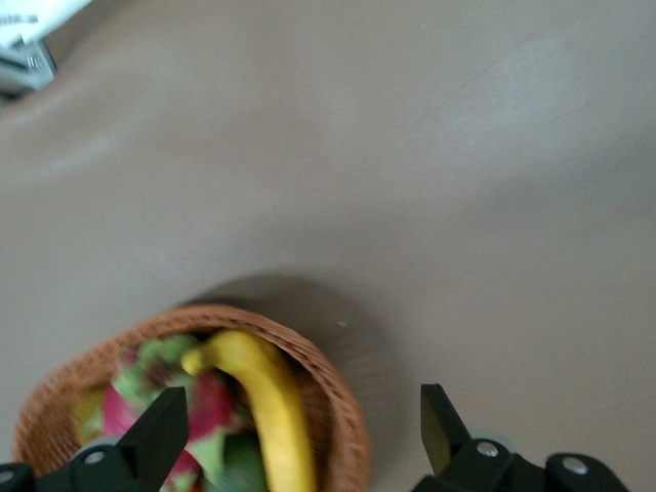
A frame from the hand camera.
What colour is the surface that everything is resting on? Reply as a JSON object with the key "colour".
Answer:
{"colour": "greyish beige"}
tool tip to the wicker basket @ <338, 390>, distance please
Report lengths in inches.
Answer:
6.0 in
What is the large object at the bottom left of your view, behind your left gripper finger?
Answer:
It is a round wicker basket with fruit in it.
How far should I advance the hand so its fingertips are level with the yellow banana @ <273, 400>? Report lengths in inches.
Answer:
5.9 in
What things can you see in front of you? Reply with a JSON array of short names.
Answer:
["wicker basket", "banana", "dragon fruit", "dark green item in the basket", "yellow item in the basket", "white and metallic object", "pale tabletop surface"]
